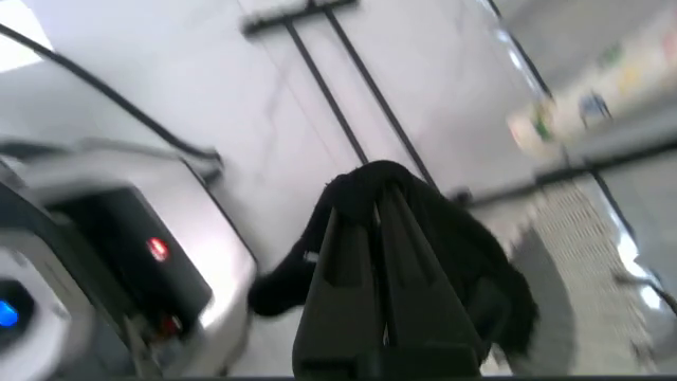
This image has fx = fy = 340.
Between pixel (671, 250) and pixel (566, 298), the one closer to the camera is pixel (566, 298).
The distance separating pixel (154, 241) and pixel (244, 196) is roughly 0.332 m.
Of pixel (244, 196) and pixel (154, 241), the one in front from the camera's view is pixel (154, 241).
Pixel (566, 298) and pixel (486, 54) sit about 0.913 m from each other.
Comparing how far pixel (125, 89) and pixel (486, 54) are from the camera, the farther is pixel (486, 54).
